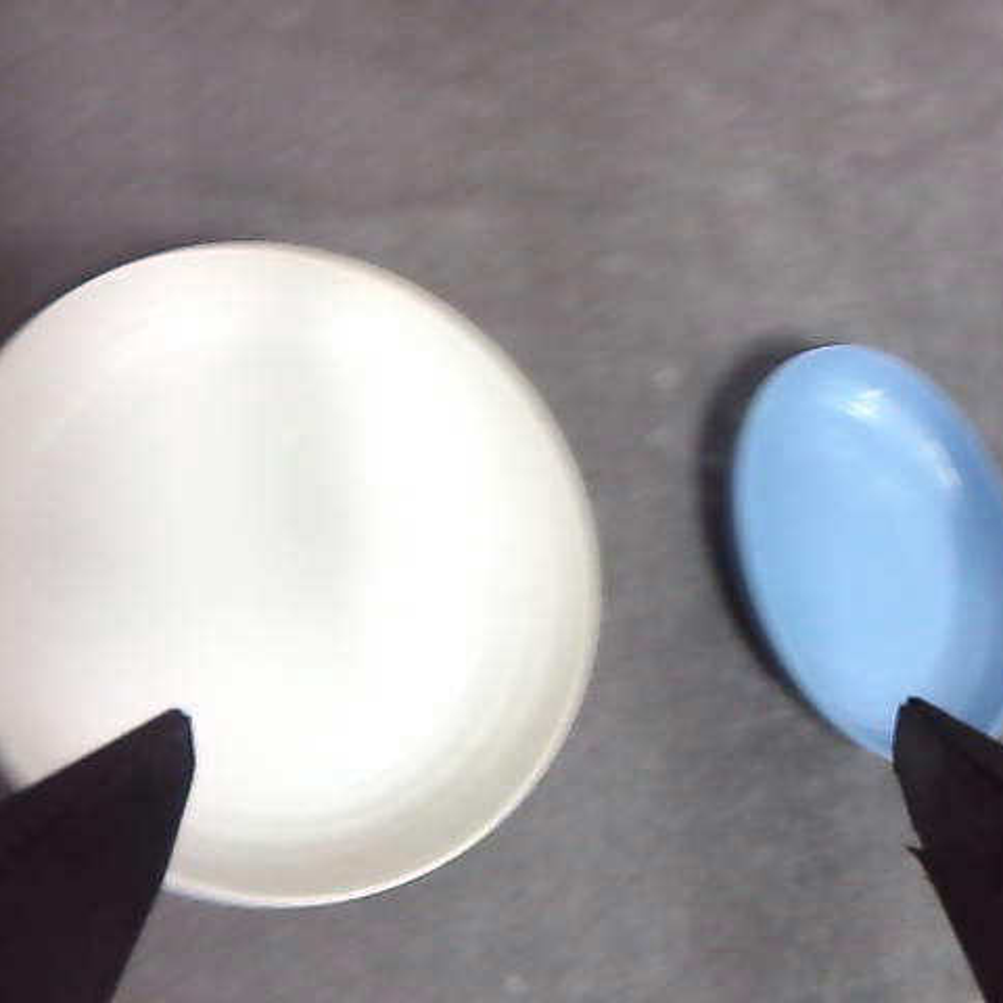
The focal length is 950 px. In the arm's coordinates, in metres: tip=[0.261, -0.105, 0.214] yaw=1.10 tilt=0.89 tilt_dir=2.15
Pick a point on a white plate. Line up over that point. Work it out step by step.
White plate: pixel (264, 567)
Spot straight below the gripper: (210, 820)
Gap right in the image ≈ 0.007 m
Gap up in the image ≈ 0.077 m
Image right, in the arm's axes = (cos(yaw), sin(yaw)) = (cos(1.10), sin(1.10)) = (0.454, 0.891)
Image up, in the arm's axes = (-sin(yaw), cos(yaw)) = (-0.891, 0.454)
Move = gap right × image right + gap up × image up = 0.007 × (0.454, 0.891) + 0.077 × (-0.891, 0.454) = (-0.065, 0.041) m
Goal = tip + move = (0.261, -0.105) + (-0.065, 0.041) = (0.196, -0.064) m
Distance to move = √((-0.065)² + 0.041²) = 0.077 m
Lined up already (within 0.02 m)? 0.077 ≥ 0.02, so no
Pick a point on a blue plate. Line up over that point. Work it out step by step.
Blue plate: pixel (882, 540)
Spot straight below the gripper: (210, 820)
Gap right in the image ≈ 0.302 m
Gap up in the image ≈ 0.137 m
Image right, in the arm's axes = (cos(yaw), sin(yaw)) = (cos(1.10), sin(1.10)) = (0.454, 0.891)
Image up, in the arm's axes = (-sin(yaw), cos(yaw)) = (-0.891, 0.454)
Move = gap right × image right + gap up × image up = 0.302 × (0.454, 0.891) + 0.137 × (-0.891, 0.454) = (0.015, 0.331) m
Goal = tip + move = (0.261, -0.105) + (0.015, 0.331) = (0.276, 0.226) m
Distance to move = √(0.015² + 0.331²) = 0.331 m
Lined up already (within 0.02 m)? 0.331 ≥ 0.02, so no
